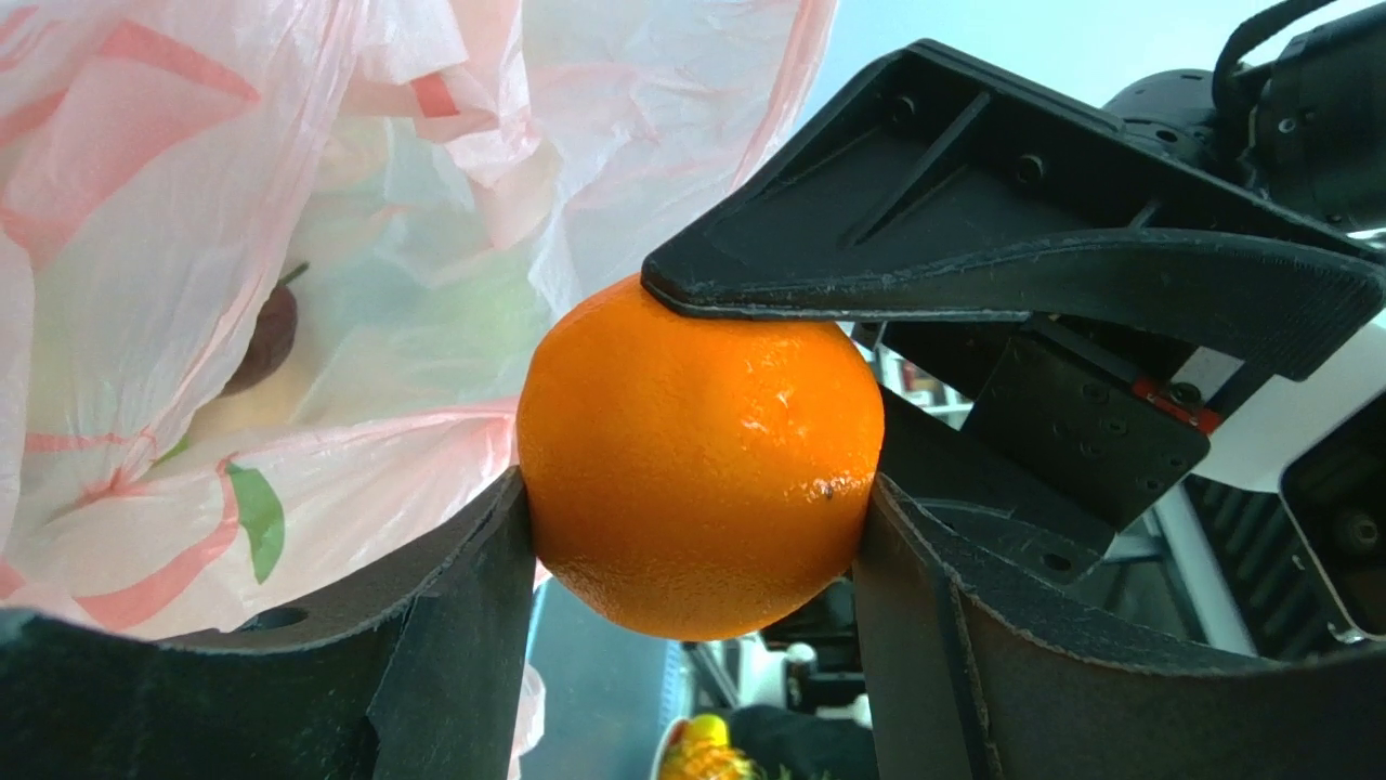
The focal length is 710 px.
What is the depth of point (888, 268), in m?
0.124
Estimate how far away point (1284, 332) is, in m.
0.121
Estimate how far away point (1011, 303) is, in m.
0.127
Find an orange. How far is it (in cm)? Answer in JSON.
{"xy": [700, 424], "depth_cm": 11.4}
